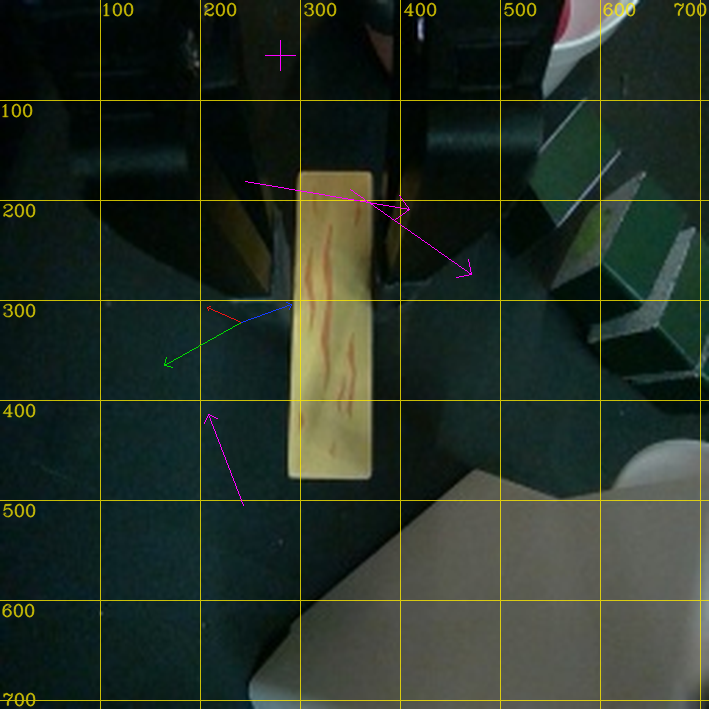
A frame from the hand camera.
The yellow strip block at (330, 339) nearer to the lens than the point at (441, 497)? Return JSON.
{"answer": true}
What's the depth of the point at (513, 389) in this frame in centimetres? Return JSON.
{"answer_cm": 20.5}
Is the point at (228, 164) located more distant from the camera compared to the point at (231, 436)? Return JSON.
{"answer": false}
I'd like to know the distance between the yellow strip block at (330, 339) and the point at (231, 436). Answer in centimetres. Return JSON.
{"answer_cm": 8.0}
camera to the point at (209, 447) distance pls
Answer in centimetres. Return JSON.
{"answer_cm": 18.4}
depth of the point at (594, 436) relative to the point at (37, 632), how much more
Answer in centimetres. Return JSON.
{"answer_cm": 3.8}
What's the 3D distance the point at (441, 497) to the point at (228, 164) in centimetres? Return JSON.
{"answer_cm": 13.8}
